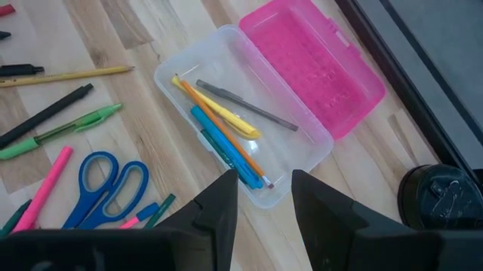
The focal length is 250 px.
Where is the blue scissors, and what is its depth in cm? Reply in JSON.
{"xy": [79, 220], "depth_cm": 26.0}
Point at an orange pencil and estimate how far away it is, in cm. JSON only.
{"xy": [189, 89], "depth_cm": 31.6}
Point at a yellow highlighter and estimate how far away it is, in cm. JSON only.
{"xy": [245, 130], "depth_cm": 31.9}
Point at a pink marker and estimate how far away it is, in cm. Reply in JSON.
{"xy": [49, 181], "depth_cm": 26.4}
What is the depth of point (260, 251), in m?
0.300
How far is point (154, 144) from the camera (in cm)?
30.3
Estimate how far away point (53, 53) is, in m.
0.304
